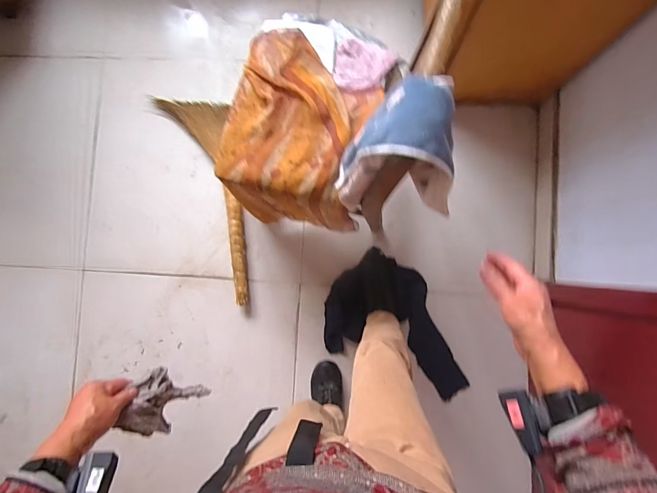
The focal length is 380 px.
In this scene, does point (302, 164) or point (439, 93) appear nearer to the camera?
point (439, 93)

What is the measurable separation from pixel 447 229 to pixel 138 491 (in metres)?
1.387

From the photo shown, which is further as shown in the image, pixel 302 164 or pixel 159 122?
pixel 159 122

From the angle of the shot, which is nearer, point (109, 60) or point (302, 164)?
point (302, 164)

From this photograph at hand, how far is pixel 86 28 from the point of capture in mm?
1409

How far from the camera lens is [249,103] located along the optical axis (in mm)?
901

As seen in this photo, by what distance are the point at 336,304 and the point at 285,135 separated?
0.616 metres

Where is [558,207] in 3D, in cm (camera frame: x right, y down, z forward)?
(70.0, -11.9, 115.5)

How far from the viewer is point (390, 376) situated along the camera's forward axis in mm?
725

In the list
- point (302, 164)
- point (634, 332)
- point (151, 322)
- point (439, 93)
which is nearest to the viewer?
point (439, 93)

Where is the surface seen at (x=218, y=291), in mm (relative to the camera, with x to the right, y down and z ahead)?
(-382, 156, 1316)

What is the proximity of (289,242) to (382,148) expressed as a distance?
848 mm

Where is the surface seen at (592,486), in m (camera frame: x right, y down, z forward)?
(0.249, 0.225, 0.356)

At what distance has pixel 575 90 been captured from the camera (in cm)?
111.1

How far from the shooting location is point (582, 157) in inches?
42.33

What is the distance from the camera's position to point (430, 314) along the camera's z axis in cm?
125.8

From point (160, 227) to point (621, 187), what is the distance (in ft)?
4.579

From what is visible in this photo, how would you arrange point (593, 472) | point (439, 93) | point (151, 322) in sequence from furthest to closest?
point (151, 322), point (439, 93), point (593, 472)

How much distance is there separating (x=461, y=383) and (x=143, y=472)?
113.3 centimetres

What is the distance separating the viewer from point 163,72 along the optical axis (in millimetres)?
1371

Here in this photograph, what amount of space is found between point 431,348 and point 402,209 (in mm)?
469

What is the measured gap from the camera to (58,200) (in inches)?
55.21

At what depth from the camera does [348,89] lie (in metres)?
0.893
